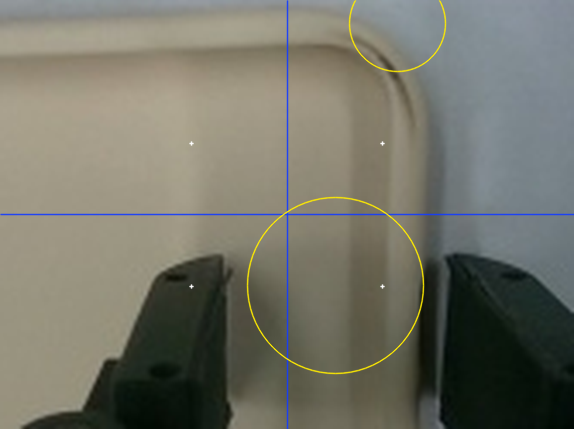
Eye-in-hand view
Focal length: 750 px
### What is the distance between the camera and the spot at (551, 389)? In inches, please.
2.7

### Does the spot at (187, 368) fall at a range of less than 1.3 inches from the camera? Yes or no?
no

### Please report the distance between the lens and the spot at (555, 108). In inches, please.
4.1

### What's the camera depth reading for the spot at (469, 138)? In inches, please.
4.1

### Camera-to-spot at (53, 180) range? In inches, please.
4.3

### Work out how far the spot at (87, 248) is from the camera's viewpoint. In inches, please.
4.4

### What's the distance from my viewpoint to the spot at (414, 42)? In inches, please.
4.0

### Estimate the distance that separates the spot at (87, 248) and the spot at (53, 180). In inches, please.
0.4

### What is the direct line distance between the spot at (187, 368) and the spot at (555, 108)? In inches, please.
2.5

